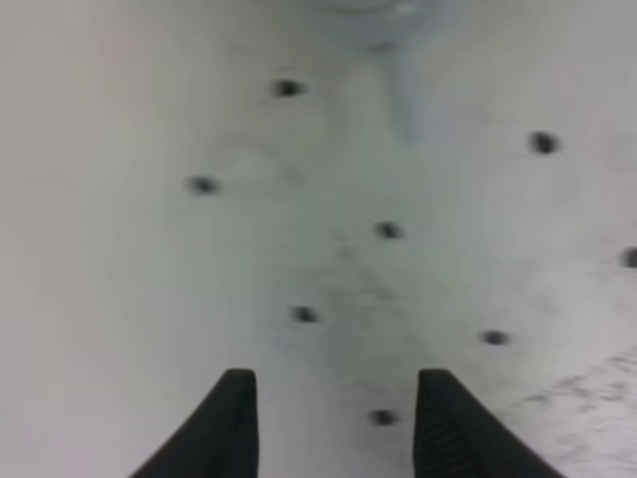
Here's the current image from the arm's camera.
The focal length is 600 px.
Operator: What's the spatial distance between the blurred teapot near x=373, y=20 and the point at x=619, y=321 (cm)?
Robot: 17.6 centimetres.
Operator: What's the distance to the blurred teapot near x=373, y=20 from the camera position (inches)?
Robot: 10.7 inches.
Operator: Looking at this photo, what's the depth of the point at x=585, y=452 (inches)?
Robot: 11.6 inches.
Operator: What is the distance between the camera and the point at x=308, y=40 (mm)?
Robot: 282 millimetres.
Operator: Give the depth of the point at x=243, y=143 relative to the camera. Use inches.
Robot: 11.9 inches.
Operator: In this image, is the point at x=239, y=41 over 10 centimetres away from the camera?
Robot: Yes.
